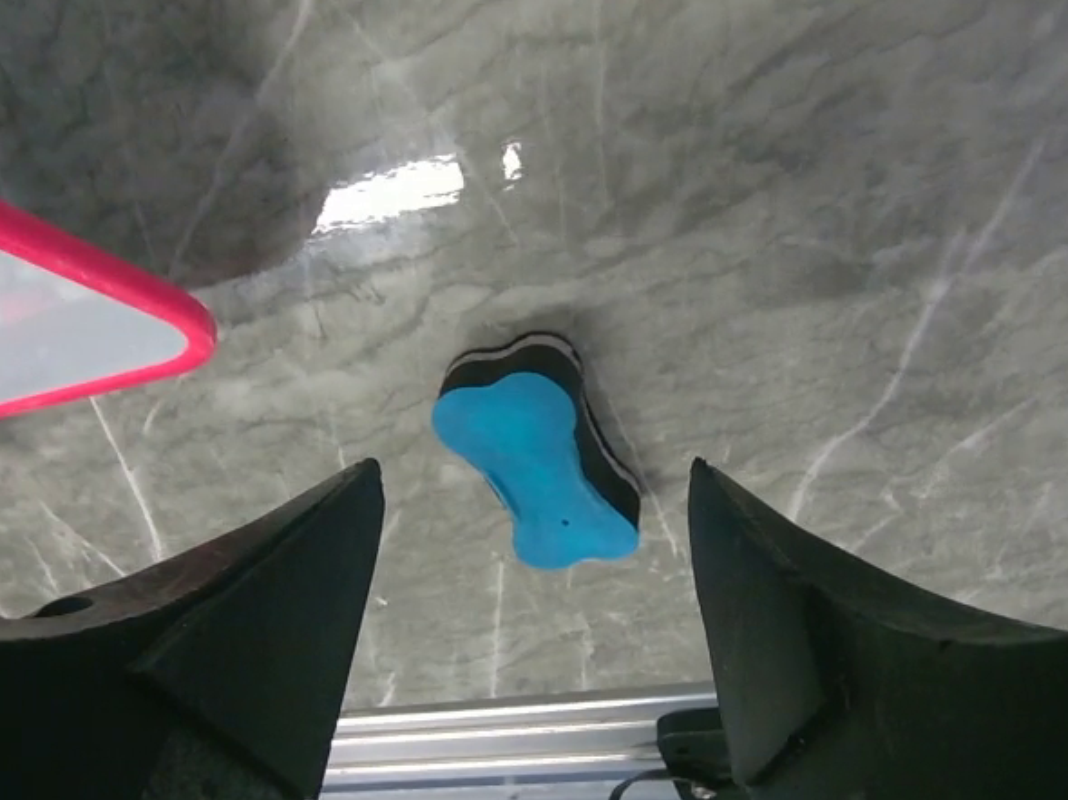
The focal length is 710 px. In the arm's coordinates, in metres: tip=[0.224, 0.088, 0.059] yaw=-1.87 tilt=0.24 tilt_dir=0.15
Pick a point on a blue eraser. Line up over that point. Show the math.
Blue eraser: pixel (513, 413)
Where the gripper would land: (549, 392)
Gap right in the image ≈ -0.010 m
Gap up in the image ≈ -0.006 m
Image right, in the arm's axes = (cos(yaw), sin(yaw)) = (cos(-1.87), sin(-1.87)) = (-0.295, -0.956)
Image up, in the arm's axes = (-sin(yaw), cos(yaw)) = (0.956, -0.295)
Move = gap right * image right + gap up * image up = -0.010 * (-0.295, -0.956) + (-0.006) * (0.956, -0.295) = (-0.003, 0.011) m
New position = tip + move = (0.224, 0.088) + (-0.003, 0.011) = (0.221, 0.099) m
Length of the move = sqrt((-0.003)^2 + 0.011^2) = 0.011 m
Already lined up (within 0.02 m)? 0.011 < 0.02, so yes
